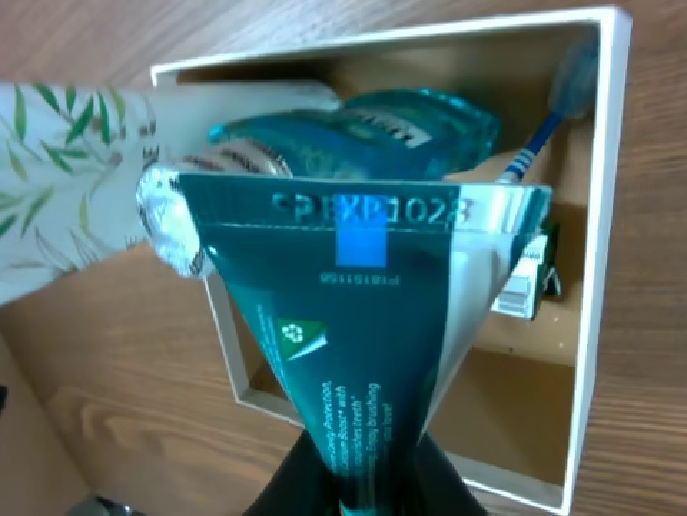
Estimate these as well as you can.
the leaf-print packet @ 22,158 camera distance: 5.2 in
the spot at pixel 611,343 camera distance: 9.7 in
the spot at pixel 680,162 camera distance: 7.8 in
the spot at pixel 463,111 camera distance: 8.1 in
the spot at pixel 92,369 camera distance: 25.1 in
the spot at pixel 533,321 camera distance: 10.4 in
